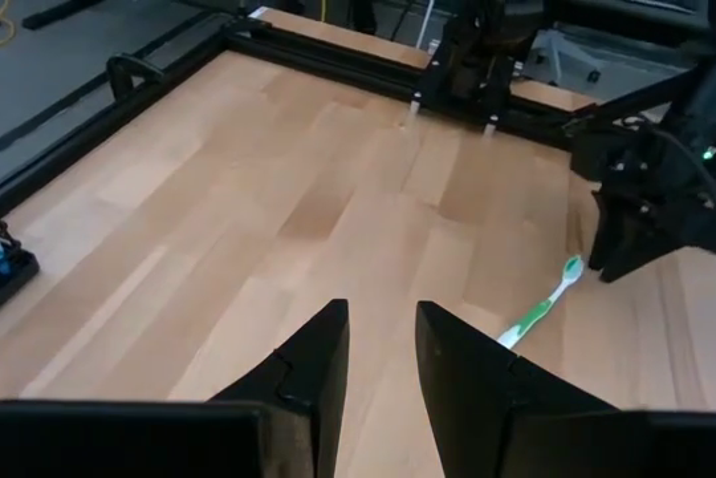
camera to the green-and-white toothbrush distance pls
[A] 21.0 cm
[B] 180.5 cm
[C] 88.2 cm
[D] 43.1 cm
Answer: [D] 43.1 cm
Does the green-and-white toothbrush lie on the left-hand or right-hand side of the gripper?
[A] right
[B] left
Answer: [A] right
